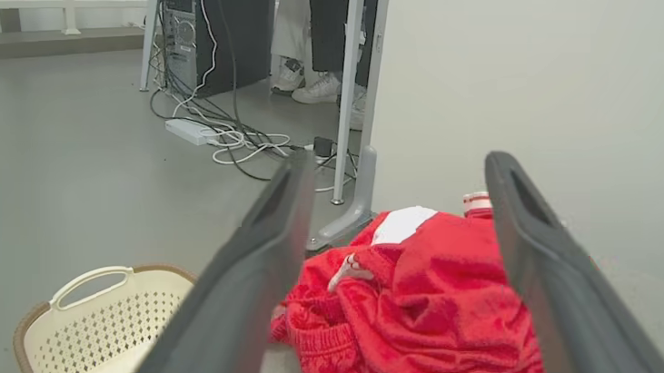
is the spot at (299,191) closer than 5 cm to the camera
Nope
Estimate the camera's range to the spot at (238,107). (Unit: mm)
It's about 1849 mm away.
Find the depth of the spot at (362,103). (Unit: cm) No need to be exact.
120 cm.
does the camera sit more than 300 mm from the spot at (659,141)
Yep
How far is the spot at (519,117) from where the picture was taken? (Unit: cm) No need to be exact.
Estimated at 79 cm.
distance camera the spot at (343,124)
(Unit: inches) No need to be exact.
Close to 46 in.
